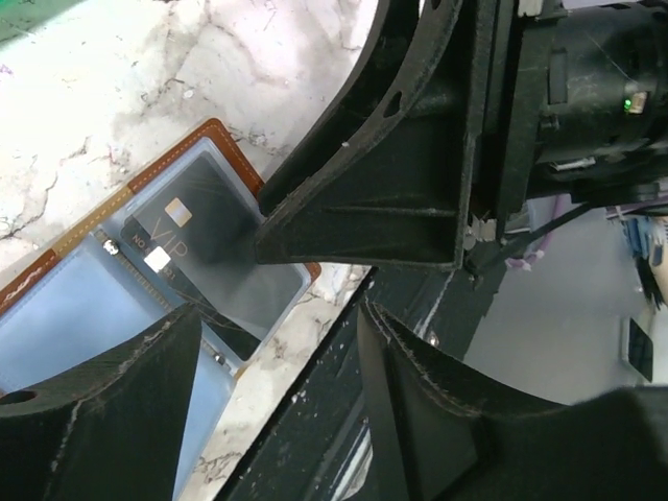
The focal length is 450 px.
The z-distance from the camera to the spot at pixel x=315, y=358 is 26 cm.
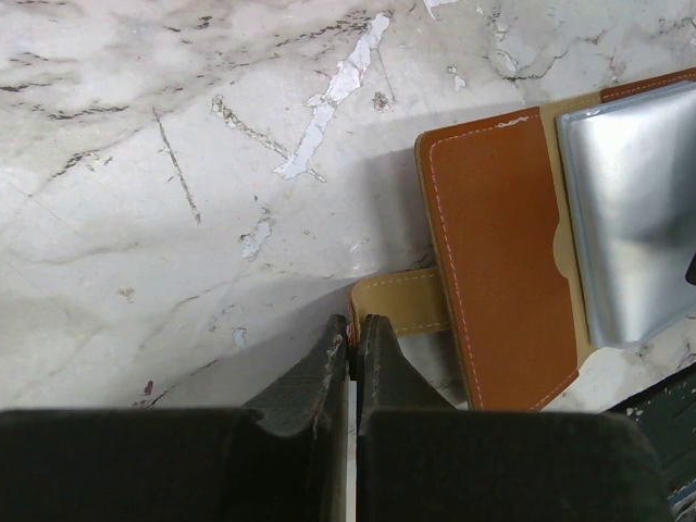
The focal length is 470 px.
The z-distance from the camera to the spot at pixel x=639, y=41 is 18 cm.
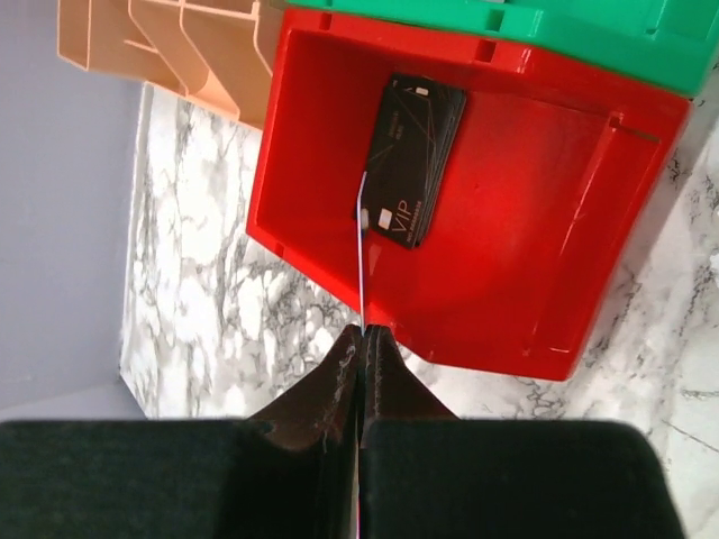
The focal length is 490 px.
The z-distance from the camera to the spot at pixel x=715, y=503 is 19 cm.
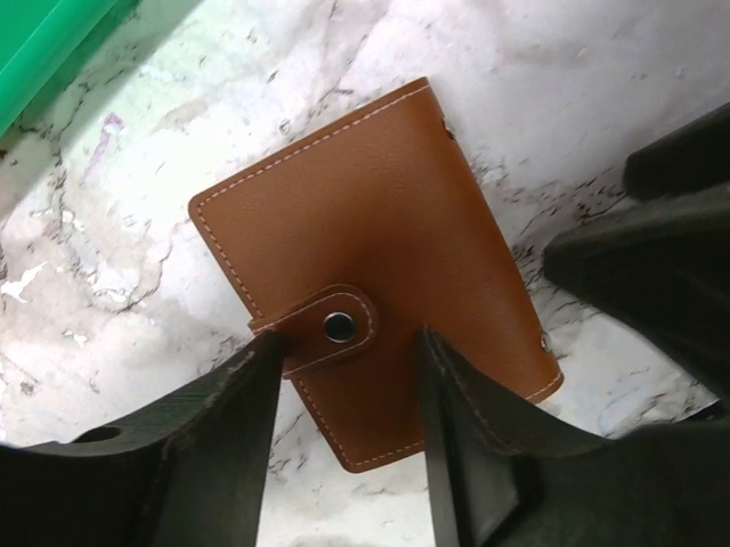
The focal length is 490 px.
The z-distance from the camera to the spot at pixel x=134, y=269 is 17 cm.
